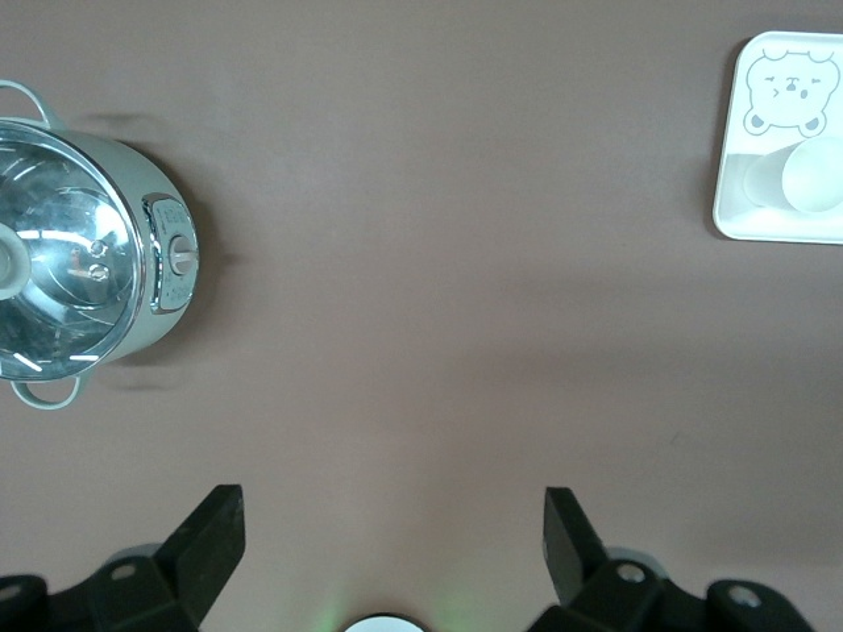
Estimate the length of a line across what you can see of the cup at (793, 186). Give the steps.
Physical size: about 6.3 cm
Opposite edges: (793, 145), (793, 210)
Size in pixels = 210 - 145 = 65 px
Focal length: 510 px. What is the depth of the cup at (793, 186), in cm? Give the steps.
Depth = focal length * physical size / size in pixels = 510 * 6.3 / 65 = 49.4 cm
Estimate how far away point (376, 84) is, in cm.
56.5
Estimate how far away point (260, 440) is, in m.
0.650
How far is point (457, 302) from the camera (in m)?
0.614
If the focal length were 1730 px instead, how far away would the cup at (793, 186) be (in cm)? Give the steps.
Depth = focal length * physical size / size in pixels = 1730 * 6.3 / 65 = 167.7 cm
